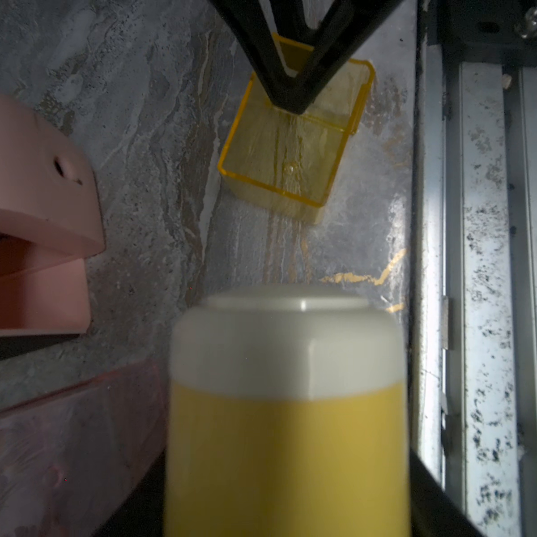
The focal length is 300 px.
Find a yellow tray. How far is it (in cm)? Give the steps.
Pixel: (282, 151)
Edge pixels: (240, 105), (345, 146)
Span in pixels = √((345 - 240)² + (146 - 105)²) = 113 px
Physical span ≈ 5.4 cm
Depth = focal length × physical span / span in pixels = 300 × 5.4 / 113 = 14.3 cm
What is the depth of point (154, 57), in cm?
15.3
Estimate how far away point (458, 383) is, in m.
0.122
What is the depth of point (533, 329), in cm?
12.5
